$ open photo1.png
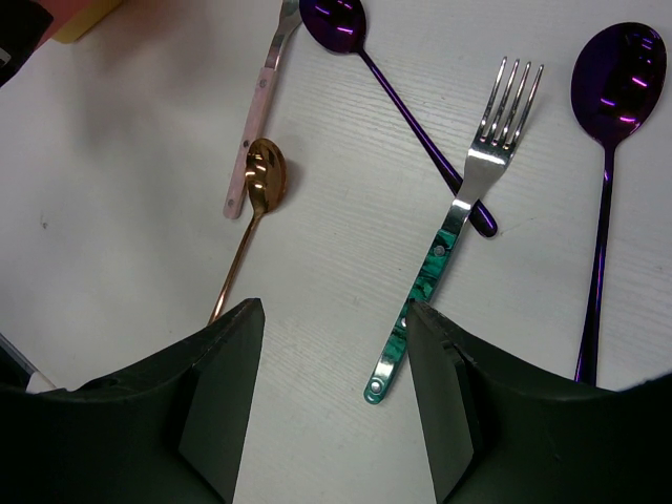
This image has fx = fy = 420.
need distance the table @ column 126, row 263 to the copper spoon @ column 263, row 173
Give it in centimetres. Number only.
17.8

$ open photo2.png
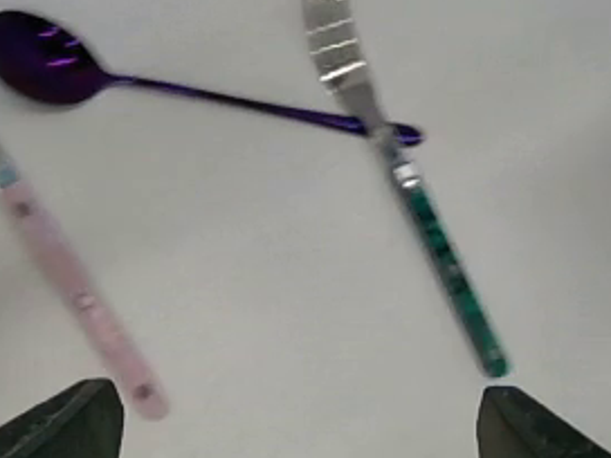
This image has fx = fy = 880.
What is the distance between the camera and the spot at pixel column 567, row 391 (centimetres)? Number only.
43.7

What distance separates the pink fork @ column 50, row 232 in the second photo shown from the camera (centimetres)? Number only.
37.3

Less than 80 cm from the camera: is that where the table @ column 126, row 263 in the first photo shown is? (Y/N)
Y

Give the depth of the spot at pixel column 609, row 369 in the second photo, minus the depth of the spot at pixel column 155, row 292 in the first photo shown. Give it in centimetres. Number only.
9.5

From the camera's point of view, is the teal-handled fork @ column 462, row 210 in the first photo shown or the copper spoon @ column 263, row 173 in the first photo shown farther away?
copper spoon

